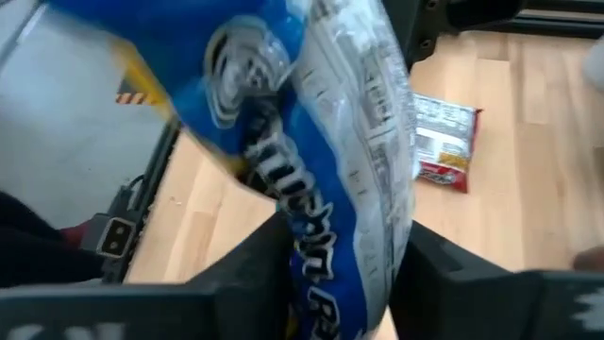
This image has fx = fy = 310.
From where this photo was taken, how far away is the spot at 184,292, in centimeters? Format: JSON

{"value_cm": 3.5}

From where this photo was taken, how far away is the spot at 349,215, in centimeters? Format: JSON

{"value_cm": 6.6}

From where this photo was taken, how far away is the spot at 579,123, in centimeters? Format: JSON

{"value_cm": 41.4}

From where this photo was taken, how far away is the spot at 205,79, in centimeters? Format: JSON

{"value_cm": 6.0}

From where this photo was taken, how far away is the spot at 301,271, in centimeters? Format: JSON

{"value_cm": 7.4}

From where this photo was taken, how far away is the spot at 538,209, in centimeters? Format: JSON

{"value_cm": 37.3}

